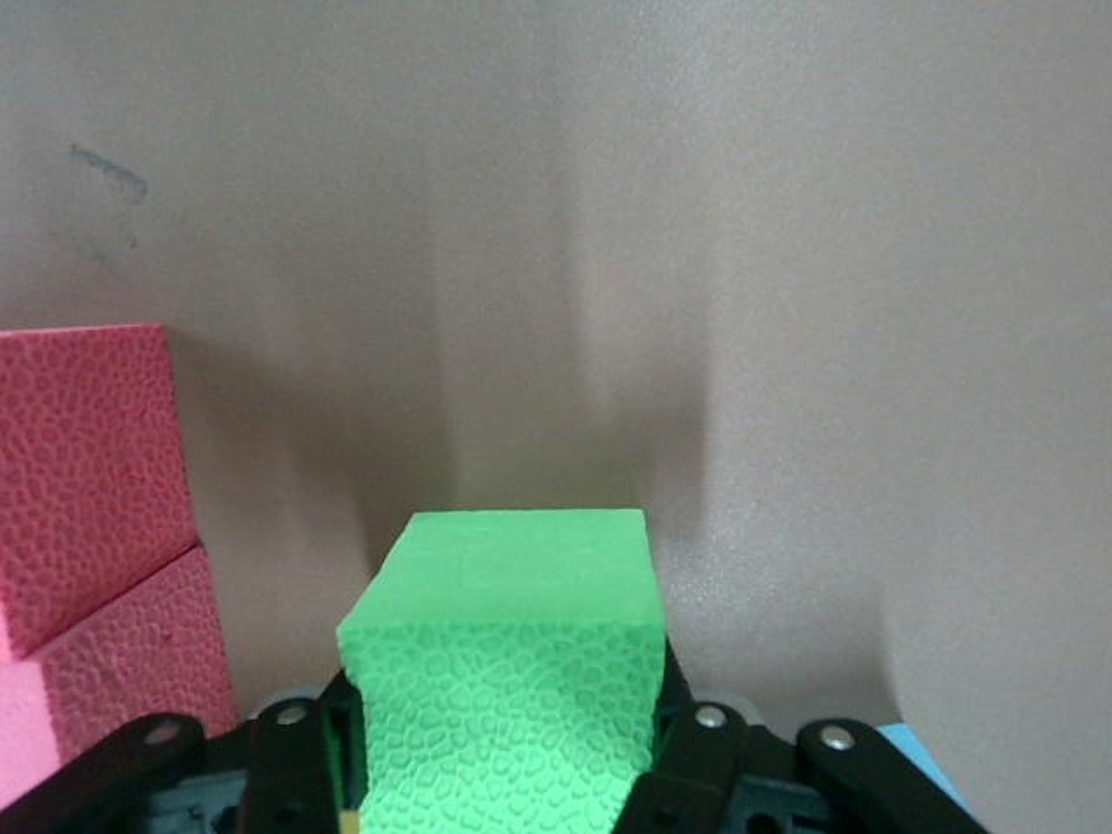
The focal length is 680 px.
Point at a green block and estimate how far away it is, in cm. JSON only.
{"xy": [504, 638], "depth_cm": 11.8}
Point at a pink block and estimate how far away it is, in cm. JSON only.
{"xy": [94, 496], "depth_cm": 14.5}
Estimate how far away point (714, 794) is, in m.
0.088
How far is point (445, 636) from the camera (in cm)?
11.8
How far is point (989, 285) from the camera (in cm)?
16.2
